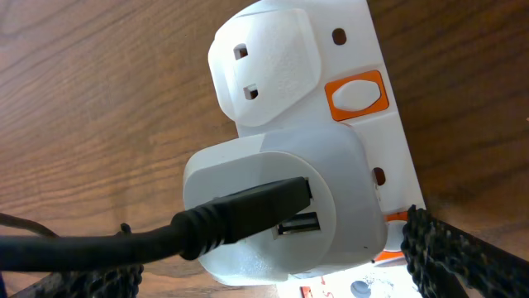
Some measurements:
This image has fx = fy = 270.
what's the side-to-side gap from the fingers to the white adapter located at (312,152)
Right 1.5 centimeters
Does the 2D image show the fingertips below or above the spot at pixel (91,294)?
Above
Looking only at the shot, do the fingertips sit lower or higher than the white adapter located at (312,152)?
Lower
